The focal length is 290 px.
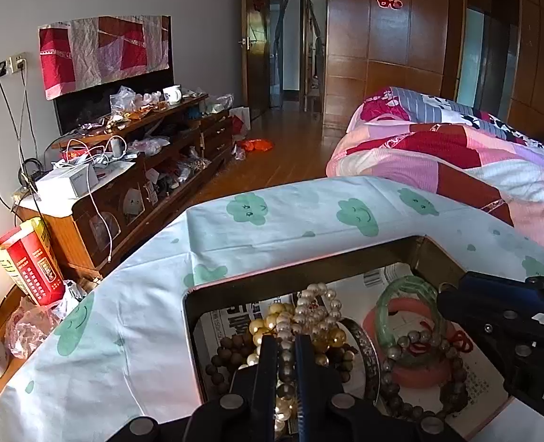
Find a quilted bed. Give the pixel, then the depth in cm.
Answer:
(516, 188), 53.4 cm

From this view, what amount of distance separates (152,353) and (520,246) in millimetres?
408

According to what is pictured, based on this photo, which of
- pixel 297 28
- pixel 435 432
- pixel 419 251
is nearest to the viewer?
pixel 435 432

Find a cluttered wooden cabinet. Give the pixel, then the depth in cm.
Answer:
(137, 179), 119.0 cm

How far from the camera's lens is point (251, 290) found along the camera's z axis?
19.4 cm

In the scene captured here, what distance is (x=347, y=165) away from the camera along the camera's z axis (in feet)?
2.622

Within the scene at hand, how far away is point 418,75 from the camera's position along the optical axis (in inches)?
94.75

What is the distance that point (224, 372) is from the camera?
0.152 m

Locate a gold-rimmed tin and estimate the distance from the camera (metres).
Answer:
[279,273], 0.193 metres

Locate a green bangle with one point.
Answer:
(401,288)

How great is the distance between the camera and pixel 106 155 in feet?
3.450

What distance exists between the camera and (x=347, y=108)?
2.859m

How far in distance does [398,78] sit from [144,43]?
2.314 metres

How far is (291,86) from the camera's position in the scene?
4553 mm

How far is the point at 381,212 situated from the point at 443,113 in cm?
110.8

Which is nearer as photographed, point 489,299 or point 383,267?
point 489,299

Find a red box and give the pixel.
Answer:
(28, 264)

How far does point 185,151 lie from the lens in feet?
5.291

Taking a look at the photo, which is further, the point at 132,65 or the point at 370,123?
the point at 132,65

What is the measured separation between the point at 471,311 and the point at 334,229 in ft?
0.625

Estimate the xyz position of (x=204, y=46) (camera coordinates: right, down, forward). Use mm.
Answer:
(-563, -1476, 2080)

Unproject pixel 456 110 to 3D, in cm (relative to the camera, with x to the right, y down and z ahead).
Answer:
(95.4, -63.0, 124.9)

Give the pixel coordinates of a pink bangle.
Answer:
(417, 375)
